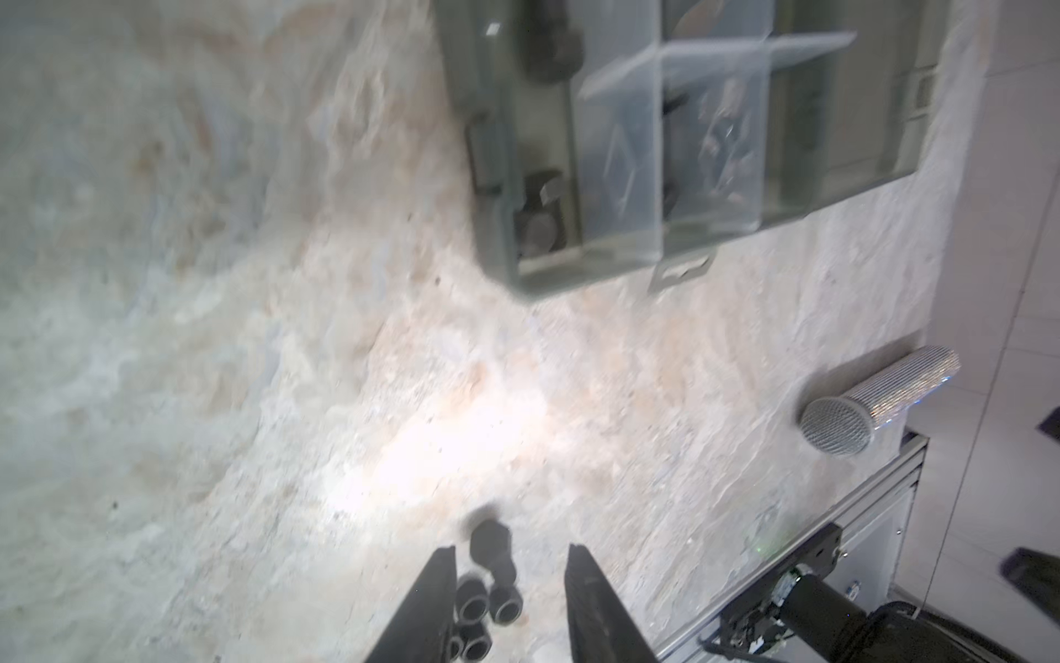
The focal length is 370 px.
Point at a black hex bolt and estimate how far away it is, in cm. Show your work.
Location: (491, 537)
Endpoints: (487, 519), (496, 585)
Apparent span = sqrt((496 - 487)^2 + (585 - 519)^2) = 67 px
Real span: about 4.3 cm
Depth = focal length * real span / apparent span = 370 * 4.3 / 67 = 23.7 cm
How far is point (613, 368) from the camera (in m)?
0.242
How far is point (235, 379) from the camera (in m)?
0.156
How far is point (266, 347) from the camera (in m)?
0.158
